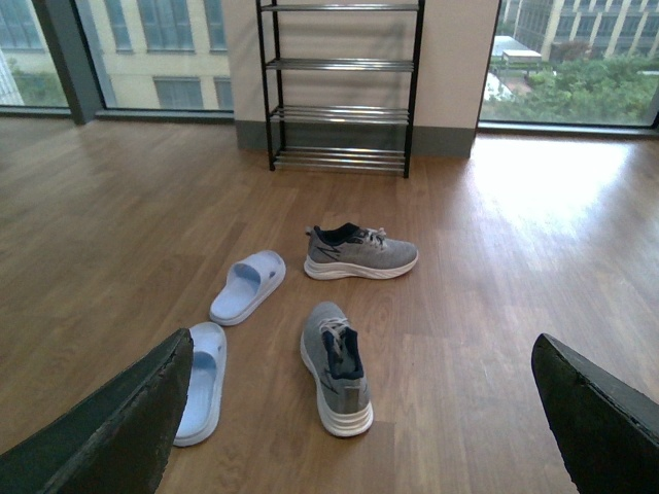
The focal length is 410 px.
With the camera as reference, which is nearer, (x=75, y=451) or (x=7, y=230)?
(x=75, y=451)

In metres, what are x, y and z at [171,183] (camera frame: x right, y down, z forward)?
(-0.545, -0.235, 1.407)

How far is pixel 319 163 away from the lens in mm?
1547

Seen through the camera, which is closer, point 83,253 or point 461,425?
point 461,425

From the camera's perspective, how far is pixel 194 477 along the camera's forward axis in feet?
1.86

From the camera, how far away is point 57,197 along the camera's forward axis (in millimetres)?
1323

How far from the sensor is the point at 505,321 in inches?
32.84

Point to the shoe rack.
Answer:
(340, 112)

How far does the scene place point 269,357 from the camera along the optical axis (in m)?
0.75

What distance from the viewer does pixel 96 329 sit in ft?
2.63

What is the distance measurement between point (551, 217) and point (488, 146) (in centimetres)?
63.2

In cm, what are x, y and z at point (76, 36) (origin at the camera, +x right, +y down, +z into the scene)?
(-118.6, -101.1, 190.3)

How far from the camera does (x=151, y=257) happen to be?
3.353 ft

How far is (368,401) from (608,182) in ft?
4.26

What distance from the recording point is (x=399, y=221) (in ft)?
3.89

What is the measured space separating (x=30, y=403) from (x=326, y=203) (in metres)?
0.88

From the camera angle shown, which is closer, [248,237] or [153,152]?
[248,237]

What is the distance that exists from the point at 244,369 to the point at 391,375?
259 millimetres
